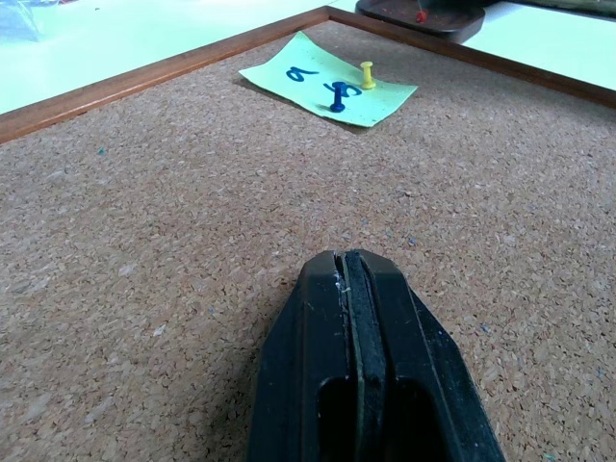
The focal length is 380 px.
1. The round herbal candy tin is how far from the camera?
Not in the image
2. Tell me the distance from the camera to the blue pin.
7.2 in
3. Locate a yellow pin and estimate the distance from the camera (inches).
[366, 73], 7.8 in
